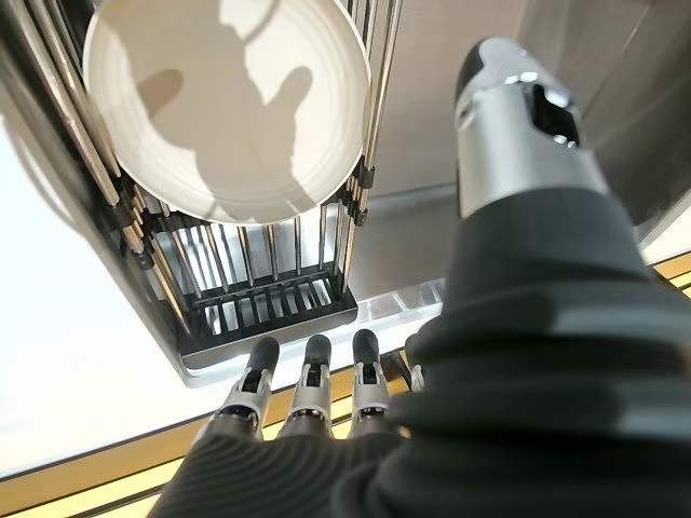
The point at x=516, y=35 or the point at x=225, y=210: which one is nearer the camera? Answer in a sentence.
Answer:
In this photo, of the point at x=516, y=35 and the point at x=225, y=210, the one closer to the camera is the point at x=225, y=210.
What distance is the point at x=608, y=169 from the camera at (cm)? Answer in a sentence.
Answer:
The point at x=608, y=169 appears at a camera distance of 61.7 cm.
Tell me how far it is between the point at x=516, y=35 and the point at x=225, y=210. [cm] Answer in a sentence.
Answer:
The point at x=225, y=210 lies at a distance from the point at x=516, y=35 of about 52.7 cm.
